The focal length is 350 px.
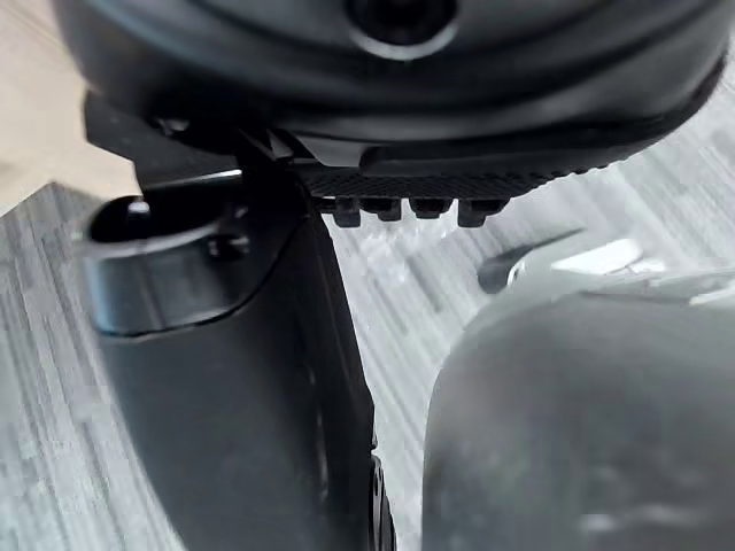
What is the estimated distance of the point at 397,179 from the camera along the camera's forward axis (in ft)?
0.278

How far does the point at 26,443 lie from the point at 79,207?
0.568 m

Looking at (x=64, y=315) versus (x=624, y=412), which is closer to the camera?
(x=624, y=412)

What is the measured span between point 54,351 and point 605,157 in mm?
1095

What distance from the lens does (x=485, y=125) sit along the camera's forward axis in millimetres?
62

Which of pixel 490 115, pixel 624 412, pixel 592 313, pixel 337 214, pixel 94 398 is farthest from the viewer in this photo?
pixel 94 398

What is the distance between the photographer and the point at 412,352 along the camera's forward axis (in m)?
0.628

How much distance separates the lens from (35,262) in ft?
2.805

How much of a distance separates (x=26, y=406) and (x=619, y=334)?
115.5 cm

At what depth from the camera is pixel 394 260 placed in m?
0.661

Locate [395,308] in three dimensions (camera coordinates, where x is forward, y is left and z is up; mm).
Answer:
(647, -39, -48)

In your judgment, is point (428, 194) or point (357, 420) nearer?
point (357, 420)

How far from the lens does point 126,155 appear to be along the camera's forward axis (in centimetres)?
6.1

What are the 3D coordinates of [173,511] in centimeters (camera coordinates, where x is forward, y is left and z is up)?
(6.2, 3.6, -4.1)

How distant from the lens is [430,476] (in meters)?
0.095

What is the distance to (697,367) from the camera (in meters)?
0.110

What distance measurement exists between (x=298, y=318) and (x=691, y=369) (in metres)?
0.128

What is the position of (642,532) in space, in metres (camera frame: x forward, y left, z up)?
(0.061, -0.048, -0.045)

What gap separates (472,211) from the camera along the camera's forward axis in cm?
11.8

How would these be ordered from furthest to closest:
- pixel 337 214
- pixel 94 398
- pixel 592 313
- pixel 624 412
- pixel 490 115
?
pixel 94 398
pixel 592 313
pixel 337 214
pixel 624 412
pixel 490 115

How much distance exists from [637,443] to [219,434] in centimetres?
8.8

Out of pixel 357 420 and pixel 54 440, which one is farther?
pixel 54 440

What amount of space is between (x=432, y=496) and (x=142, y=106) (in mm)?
102
